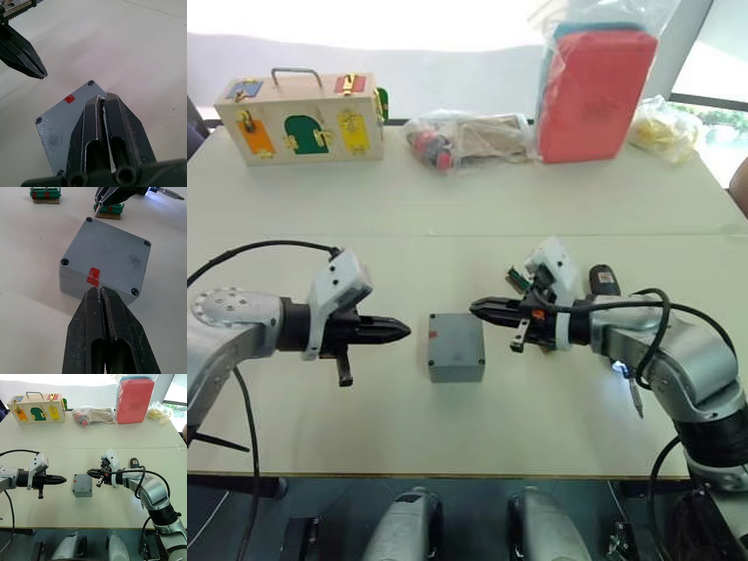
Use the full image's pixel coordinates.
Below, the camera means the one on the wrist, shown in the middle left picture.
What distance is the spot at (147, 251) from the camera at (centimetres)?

Around 16.5cm.

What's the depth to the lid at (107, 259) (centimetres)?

Around 14.8cm.

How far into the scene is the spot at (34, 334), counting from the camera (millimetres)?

Around 154mm.

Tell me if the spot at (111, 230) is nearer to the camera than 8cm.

No.

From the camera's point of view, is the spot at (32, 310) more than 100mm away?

Yes.

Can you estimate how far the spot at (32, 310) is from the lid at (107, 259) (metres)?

Around 0.098m.

